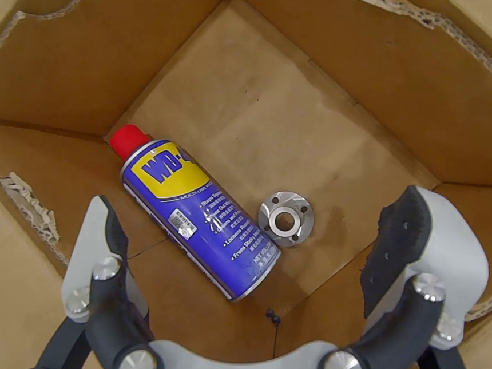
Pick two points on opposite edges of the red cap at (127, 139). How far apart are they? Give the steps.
Actual size ≈ 3.2 cm
Edge pixels: (114, 150), (140, 130)
Size in pixels = √((140 − 114)² + (150 − 130)²) = 33 px
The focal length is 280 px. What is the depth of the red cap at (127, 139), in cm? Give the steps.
Distance from the camera = focal length × actual size / size in pixels = 280 × 3.2 / 33 = 27.2 cm
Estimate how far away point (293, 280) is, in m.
0.283
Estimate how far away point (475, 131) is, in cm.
15.3
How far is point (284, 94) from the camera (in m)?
0.278
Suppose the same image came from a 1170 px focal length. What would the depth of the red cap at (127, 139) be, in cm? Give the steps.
Distance from the camera = focal length × actual size / size in pixels = 1170 × 3.2 / 33 = 113.5 cm
